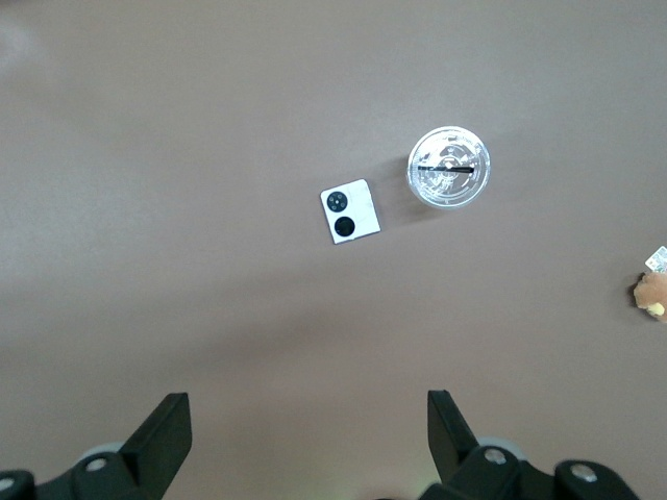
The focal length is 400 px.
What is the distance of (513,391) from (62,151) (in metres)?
0.839

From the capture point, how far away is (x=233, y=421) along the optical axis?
70.2 centimetres

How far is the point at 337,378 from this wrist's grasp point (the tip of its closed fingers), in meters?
0.539

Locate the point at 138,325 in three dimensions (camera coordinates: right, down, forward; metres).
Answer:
(-0.338, 0.126, 0.685)

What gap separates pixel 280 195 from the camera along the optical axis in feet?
2.100

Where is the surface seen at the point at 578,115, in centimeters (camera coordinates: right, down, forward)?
(36.4, -20.5, 59.8)

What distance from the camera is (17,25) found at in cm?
62.3

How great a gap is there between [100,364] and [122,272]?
0.567 ft

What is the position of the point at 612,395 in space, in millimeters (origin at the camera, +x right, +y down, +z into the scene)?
(456, 237, 659)

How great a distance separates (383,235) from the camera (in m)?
0.641

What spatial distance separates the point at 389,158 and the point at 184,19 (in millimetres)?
377

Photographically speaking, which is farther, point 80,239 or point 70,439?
point 70,439

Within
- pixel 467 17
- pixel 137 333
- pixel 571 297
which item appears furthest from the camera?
pixel 137 333

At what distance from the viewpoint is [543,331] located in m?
0.649

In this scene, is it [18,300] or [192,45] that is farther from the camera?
[18,300]

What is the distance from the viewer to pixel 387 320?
2.166 ft

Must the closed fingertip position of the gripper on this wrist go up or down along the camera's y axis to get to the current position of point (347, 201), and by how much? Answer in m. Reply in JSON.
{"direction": "up", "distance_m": 0.138}

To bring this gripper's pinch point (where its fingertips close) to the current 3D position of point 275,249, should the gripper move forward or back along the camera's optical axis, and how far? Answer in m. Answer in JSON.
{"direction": "forward", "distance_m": 0.489}

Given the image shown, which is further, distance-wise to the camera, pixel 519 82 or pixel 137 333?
pixel 137 333

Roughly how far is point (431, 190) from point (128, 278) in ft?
1.680

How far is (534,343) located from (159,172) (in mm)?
665

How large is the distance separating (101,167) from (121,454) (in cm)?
65.2

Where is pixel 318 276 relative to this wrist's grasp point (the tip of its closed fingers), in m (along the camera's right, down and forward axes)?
(-0.018, -0.019, 0.492)

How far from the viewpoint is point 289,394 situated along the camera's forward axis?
27.11 inches

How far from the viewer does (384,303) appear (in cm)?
65.6

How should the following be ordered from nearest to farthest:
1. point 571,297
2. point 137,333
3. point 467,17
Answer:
point 467,17, point 571,297, point 137,333

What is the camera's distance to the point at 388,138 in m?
0.619
